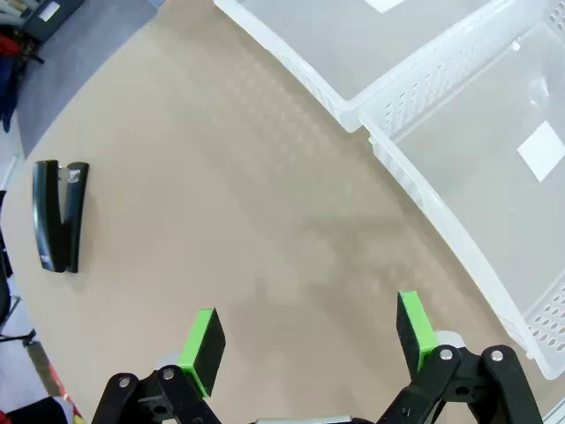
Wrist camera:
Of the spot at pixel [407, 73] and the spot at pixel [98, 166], the spot at pixel [407, 73] is higher.
